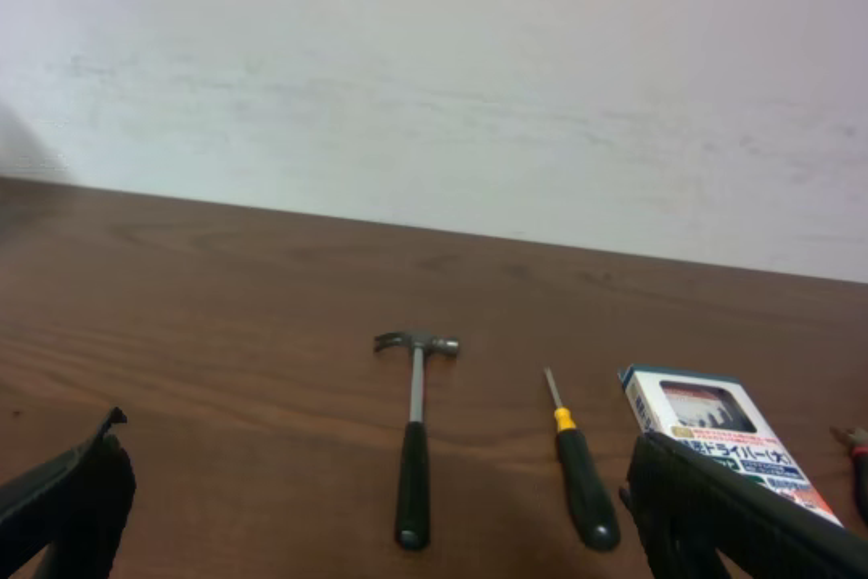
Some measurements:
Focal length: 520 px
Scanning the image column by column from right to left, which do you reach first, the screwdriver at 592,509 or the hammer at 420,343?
The screwdriver.
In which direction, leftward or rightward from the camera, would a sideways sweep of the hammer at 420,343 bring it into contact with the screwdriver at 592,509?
Rightward.
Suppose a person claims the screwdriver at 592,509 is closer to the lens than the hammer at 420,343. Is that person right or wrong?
Right.
